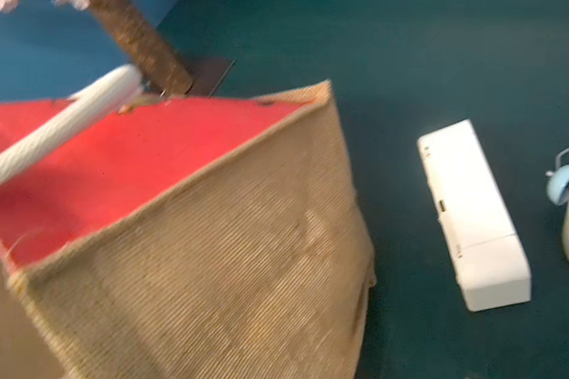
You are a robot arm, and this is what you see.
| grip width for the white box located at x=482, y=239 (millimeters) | 50 |
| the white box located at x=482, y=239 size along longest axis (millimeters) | 149 |
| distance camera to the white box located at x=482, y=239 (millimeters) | 309 |
